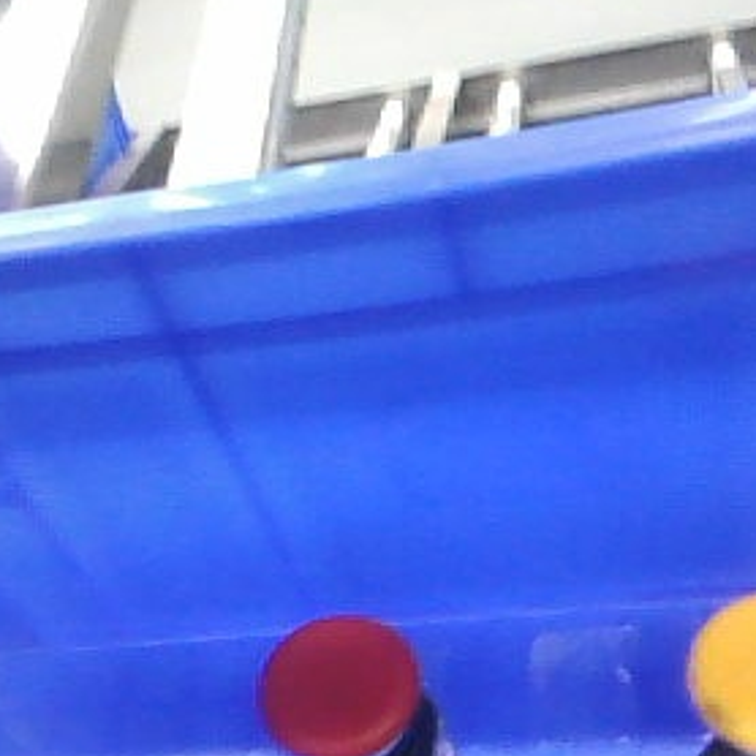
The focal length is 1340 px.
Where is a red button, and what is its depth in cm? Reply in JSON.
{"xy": [341, 686], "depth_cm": 30.9}
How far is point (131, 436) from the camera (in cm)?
34.2
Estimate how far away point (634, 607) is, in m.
0.386
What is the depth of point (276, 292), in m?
0.299
